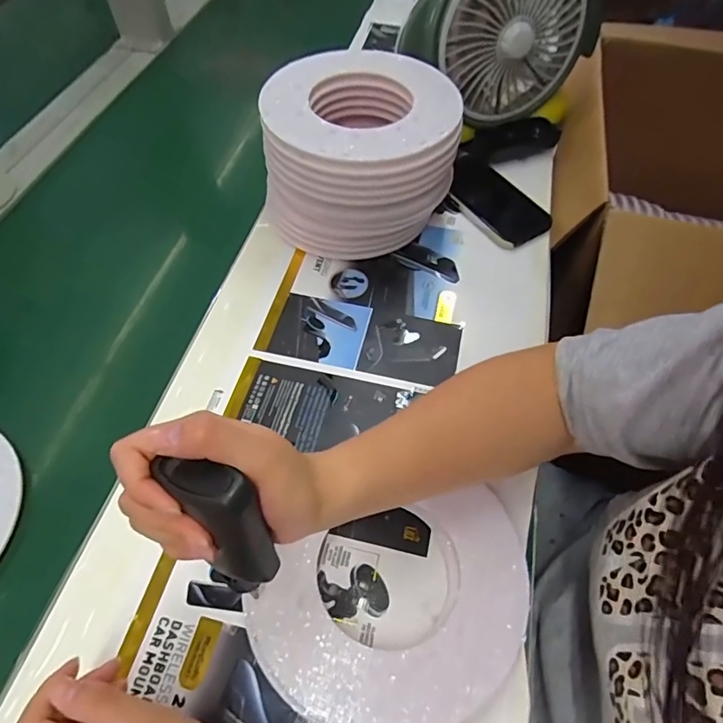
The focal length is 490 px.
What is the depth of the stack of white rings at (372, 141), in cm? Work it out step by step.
Opposite edges: (360, 49), (359, 259)
Real size ≈ 22.8 cm
Size in the image = sqrt((360 - 359)^2 + (259 - 49)^2) = 210 px
Depth = focal length * real size / size in the image = 490 * 22.8 / 210 = 53.2 cm
